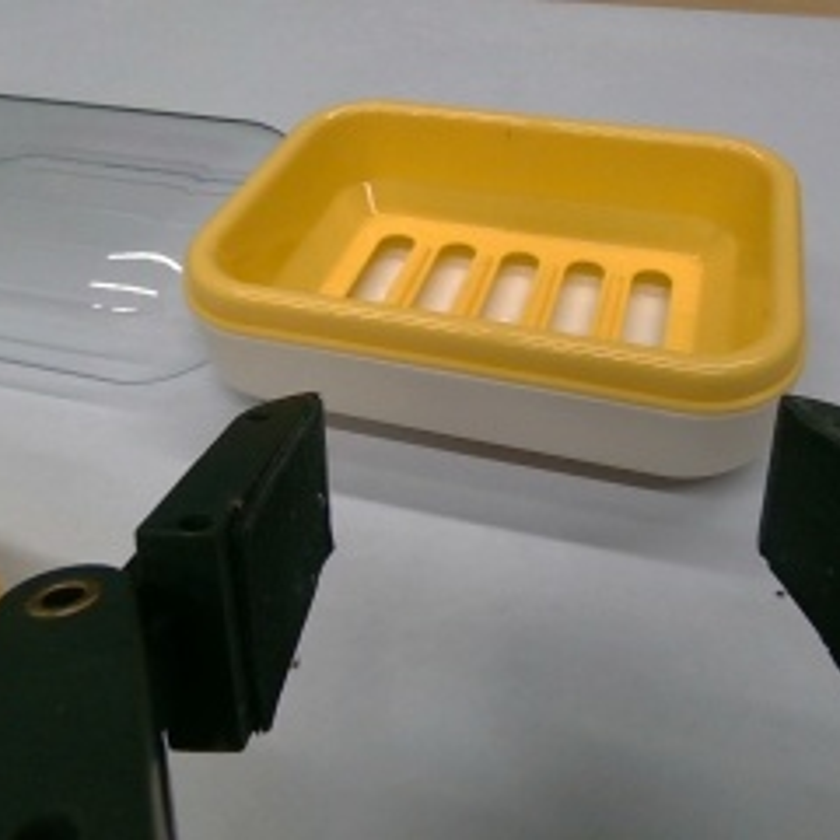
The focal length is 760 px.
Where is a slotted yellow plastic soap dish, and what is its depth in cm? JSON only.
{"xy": [505, 274], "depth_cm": 20.3}
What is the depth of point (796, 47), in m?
0.32
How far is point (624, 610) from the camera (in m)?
0.14
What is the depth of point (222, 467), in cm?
8.1
